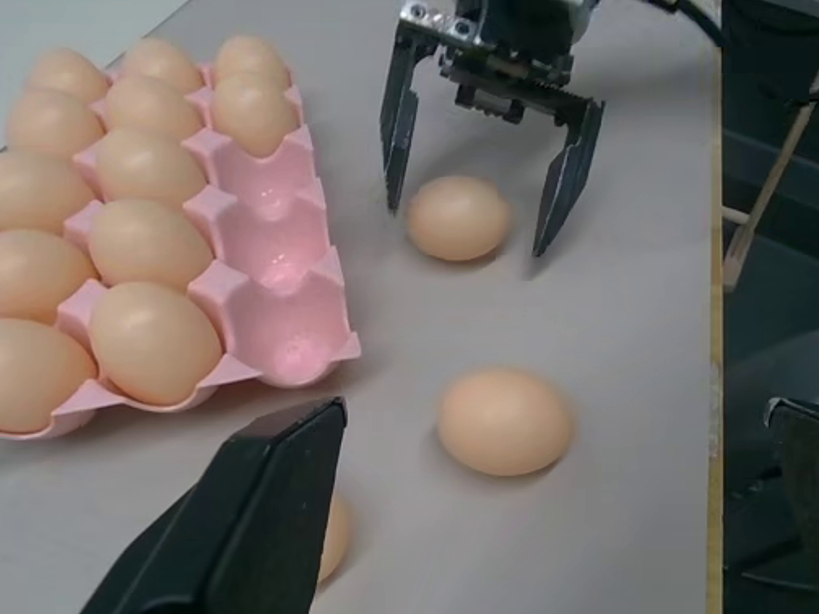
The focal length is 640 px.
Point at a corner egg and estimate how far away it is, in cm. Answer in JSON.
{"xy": [33, 367], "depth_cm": 20.5}
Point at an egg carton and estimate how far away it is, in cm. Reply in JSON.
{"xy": [272, 291], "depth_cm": 25.2}
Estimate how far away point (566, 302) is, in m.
0.290
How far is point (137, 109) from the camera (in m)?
0.282
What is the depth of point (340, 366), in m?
0.258
